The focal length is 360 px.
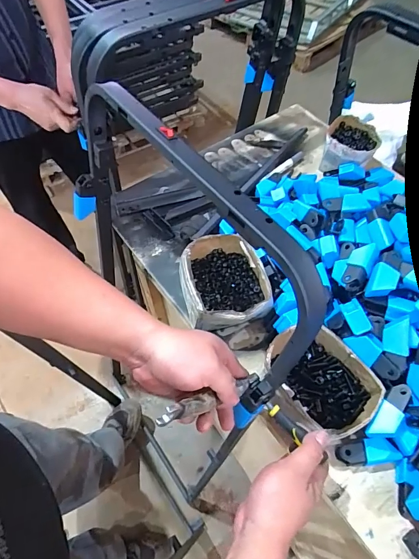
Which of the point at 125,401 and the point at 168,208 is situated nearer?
the point at 168,208

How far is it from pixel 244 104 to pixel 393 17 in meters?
0.449

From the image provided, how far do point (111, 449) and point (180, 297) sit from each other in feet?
2.388

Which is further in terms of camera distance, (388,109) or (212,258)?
(388,109)

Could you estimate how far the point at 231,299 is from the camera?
66.0 cm

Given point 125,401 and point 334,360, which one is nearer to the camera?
point 334,360

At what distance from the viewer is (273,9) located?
32.77 inches

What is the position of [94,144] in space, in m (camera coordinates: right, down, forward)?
(-0.197, -0.230, 0.616)

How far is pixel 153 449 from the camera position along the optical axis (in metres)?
1.257

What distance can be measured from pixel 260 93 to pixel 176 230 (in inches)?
20.41

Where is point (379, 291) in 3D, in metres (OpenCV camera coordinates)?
(0.260, 0.019, 0.552)

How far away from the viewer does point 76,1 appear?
1.791m

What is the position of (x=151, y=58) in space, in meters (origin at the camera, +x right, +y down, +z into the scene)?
(-0.289, -1.102, 1.793)

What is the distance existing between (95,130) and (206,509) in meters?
1.174

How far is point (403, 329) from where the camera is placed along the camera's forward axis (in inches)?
20.43

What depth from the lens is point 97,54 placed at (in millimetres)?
610

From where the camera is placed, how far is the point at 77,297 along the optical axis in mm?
332

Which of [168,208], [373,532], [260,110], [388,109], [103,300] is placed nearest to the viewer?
[103,300]

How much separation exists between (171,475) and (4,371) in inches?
29.69

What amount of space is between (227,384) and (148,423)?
1045 mm

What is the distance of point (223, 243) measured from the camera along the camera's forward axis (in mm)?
692

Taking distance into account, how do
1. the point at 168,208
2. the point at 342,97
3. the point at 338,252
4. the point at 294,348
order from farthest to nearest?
the point at 342,97, the point at 168,208, the point at 338,252, the point at 294,348

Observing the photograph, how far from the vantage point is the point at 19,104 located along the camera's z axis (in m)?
0.750
